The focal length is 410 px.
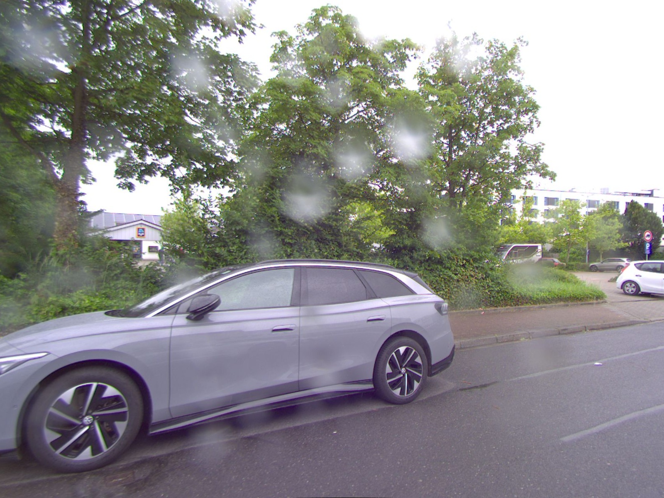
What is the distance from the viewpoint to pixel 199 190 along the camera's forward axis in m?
8.07

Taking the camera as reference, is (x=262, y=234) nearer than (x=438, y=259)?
Yes

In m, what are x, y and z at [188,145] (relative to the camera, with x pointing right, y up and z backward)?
(-3.38, 2.35, -9.78)

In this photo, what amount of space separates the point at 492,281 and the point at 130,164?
1115cm

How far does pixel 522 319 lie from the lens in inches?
375

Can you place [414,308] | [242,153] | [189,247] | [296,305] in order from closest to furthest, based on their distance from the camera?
1. [296,305]
2. [414,308]
3. [189,247]
4. [242,153]

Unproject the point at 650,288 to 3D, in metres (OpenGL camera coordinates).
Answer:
(12.77, -1.53, -15.91)

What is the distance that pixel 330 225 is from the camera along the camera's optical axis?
31.1 feet

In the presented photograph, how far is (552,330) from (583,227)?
1819 inches

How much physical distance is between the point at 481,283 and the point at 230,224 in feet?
23.4

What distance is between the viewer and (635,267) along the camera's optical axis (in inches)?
653

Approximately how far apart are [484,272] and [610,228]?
1919 inches

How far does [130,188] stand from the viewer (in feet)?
39.8

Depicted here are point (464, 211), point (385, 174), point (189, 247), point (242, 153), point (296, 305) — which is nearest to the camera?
point (296, 305)

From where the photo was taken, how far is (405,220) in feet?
39.7

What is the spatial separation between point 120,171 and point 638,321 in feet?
48.0

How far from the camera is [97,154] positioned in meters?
12.0

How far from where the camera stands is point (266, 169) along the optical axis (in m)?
9.27

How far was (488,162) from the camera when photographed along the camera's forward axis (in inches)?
590

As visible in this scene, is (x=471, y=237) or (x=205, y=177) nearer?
(x=205, y=177)

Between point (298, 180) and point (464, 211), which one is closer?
point (298, 180)

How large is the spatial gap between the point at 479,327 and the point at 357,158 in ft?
15.2

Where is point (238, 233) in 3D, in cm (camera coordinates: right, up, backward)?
(-191, 31, -841)
